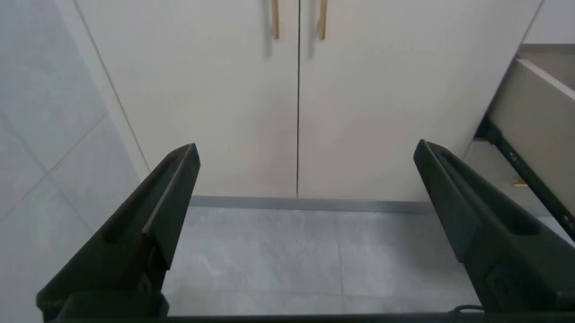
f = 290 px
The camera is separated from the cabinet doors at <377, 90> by 61.0 centimeters.
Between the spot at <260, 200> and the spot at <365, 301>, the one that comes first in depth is the spot at <365, 301>.
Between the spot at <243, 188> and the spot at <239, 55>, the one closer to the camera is the spot at <239, 55>.
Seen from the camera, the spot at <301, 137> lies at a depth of 70.9 centimeters.
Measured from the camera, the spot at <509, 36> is 52.5 centimeters away.
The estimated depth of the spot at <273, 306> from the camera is 75.5 centimeters.
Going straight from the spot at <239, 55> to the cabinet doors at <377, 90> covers 29.2 centimeters.
